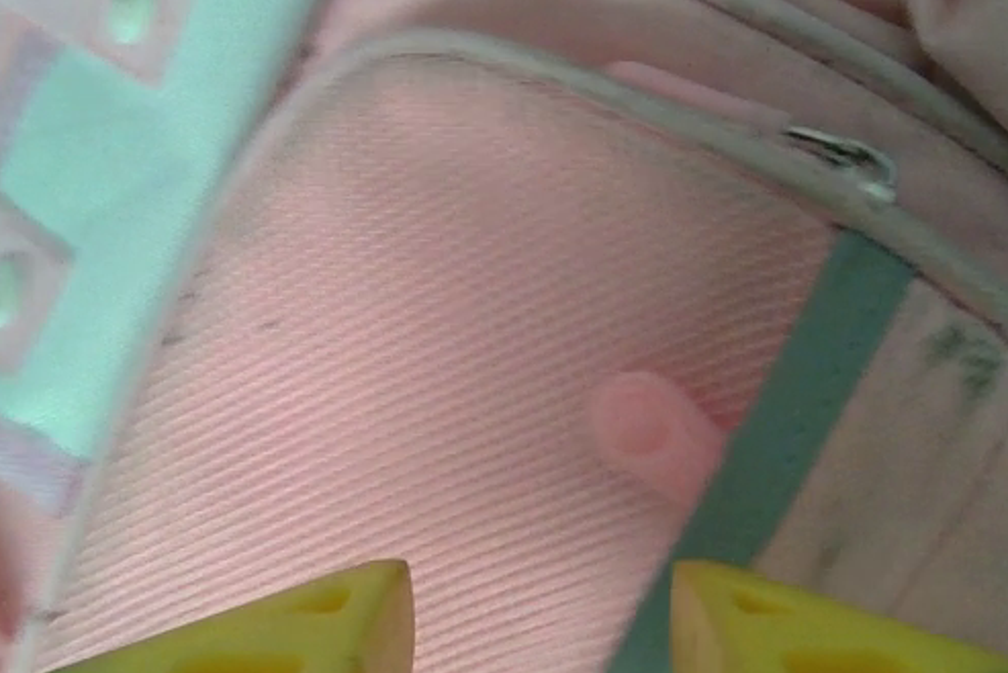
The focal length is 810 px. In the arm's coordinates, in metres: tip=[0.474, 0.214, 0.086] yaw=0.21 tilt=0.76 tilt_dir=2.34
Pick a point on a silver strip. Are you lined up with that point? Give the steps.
Silver strip: pixel (794, 436)
Spot straight below the gripper: (584, 586)
Gap right in the image ≈ 0.027 m
Gap up in the image ≈ 0.019 m
Image right, in the arm's axes = (cos(yaw), sin(yaw)) = (cos(0.21), sin(0.21)) = (0.978, 0.208)
Image up, in the arm's axes = (-sin(yaw), cos(yaw)) = (-0.208, 0.978)
Move = gap right · image right + gap up · image up = 0.027 · (0.978, 0.208) + 0.019 · (-0.208, 0.978) = (0.022, 0.024) m
New position = tip + move = (0.474, 0.214) + (0.022, 0.024) = (0.496, 0.238) m
Length of the move = √(0.022² + 0.024²) = 0.033 m
Lined up (within 0.02 m)? 0.033 ≥ 0.02, so no
